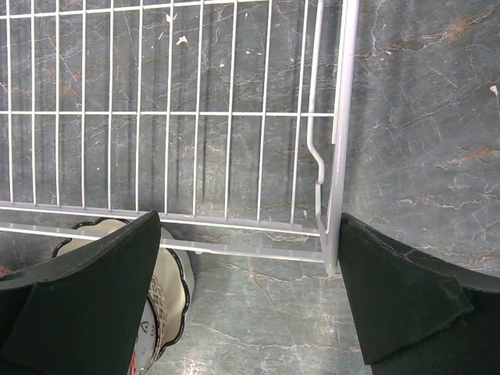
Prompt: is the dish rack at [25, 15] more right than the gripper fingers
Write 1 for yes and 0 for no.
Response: 0

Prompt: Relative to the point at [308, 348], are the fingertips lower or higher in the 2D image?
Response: higher

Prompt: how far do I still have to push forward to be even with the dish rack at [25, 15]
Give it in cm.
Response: 25.9 cm

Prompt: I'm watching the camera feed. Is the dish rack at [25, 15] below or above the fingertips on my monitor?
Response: above

